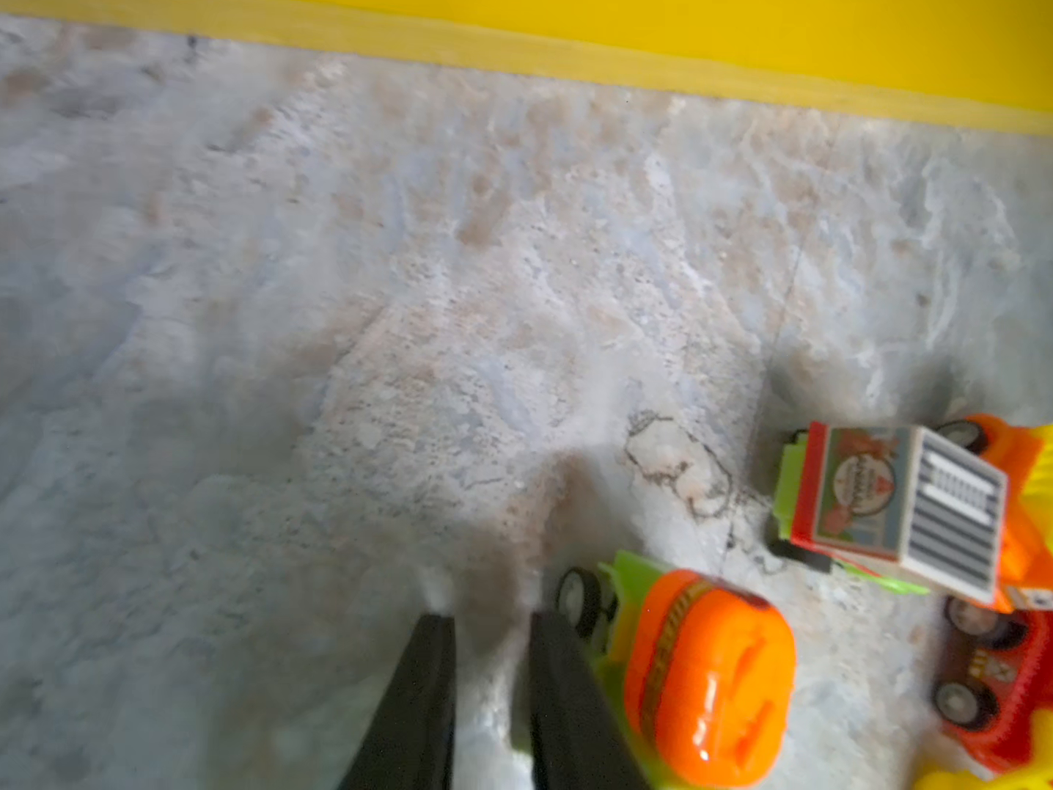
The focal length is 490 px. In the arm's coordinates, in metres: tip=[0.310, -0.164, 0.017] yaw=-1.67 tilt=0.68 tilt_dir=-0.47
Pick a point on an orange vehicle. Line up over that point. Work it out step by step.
Orange vehicle: pixel (688, 641)
Going straight down, the gripper lands at: (478, 619)
Error right in the image ~ 0.027 m
Error up in the image ~ 0.005 m, ignoring height (the point only appears below the landing spot because of the viewpoint)
Image right, in the arm's axes = (cos(yaw), sin(yaw)) = (cos(-1.67), sin(-1.67)) = (-0.099, -0.995)
Image up, in the arm's axes = (-sin(yaw), cos(yaw)) = (0.995, -0.099)
Move = error right * image right + error up * image up = 0.027 * (-0.099, -0.995) + 0.005 * (0.995, -0.099) = (0.002, -0.027) m
Target = tip + move = (0.310, -0.164) + (0.002, -0.027) = (0.312, -0.191) m
Length of the move = sqrt(0.002**2 + (-0.027)**2) = 0.027 m
Already lined up (within 0.02 m)? 0.027 >= 0.02, so no
